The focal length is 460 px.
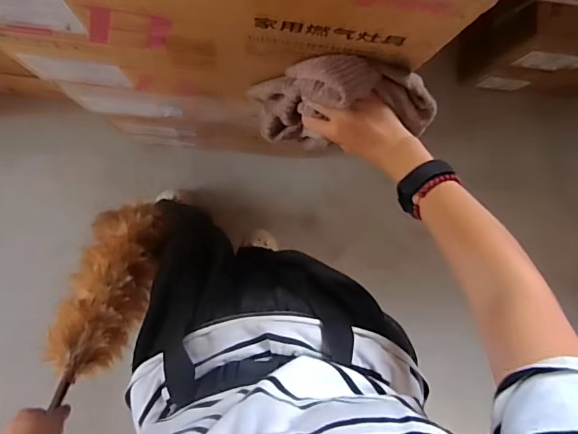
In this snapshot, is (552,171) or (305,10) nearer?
(305,10)

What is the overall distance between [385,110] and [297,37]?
131 mm

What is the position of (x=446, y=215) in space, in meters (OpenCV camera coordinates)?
(0.148, -0.002, 0.434)

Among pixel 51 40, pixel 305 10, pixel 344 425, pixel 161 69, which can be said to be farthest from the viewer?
pixel 161 69

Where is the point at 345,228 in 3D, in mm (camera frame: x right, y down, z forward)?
(168, 33, 1367)

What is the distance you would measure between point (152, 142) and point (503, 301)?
1208mm

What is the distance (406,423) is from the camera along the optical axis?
0.847 feet

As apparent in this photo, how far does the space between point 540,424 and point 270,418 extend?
146mm

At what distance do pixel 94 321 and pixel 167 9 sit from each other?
47.3 cm

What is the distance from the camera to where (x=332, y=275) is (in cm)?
66.3

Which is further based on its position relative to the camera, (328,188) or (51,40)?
(328,188)

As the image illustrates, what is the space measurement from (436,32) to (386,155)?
0.451ft

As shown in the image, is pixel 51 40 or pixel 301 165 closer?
pixel 51 40

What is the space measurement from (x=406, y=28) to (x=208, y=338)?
0.343m

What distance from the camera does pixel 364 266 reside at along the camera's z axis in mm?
1369

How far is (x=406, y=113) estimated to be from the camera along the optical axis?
52.4 cm

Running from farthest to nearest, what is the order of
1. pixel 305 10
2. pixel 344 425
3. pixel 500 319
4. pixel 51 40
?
pixel 51 40
pixel 305 10
pixel 500 319
pixel 344 425

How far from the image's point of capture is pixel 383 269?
4.384 feet

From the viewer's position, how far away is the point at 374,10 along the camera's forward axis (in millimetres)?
386

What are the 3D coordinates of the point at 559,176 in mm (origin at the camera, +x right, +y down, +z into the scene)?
(995, -148, 1704)

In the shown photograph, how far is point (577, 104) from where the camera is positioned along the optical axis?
1681 mm

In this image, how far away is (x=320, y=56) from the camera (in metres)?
0.483

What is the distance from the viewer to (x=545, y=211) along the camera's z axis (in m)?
1.768
